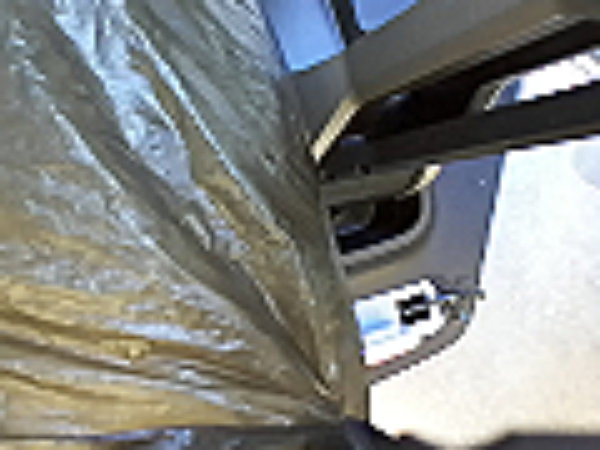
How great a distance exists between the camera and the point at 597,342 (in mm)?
1339

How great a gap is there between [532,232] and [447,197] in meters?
0.801

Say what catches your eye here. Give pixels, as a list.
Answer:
- trash bag (92, 222)

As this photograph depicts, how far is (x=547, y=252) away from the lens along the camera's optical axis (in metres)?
1.241

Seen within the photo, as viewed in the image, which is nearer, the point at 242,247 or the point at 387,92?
the point at 242,247

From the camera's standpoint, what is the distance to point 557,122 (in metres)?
0.184

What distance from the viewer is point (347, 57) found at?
272 millimetres

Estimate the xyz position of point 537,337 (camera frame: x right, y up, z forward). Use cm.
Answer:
(60.7, -29.1, 123.0)

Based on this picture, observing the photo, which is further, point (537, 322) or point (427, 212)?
point (537, 322)

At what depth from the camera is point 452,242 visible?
0.530 metres

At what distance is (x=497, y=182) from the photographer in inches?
22.79

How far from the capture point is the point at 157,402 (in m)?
0.113

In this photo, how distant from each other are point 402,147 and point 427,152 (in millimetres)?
20

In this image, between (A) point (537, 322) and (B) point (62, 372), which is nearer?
(B) point (62, 372)

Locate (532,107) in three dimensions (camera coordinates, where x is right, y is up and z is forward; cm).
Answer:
(9.3, 4.7, 19.3)

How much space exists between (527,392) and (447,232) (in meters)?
0.906

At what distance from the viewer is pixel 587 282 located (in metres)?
1.316

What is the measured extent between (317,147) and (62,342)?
219 millimetres
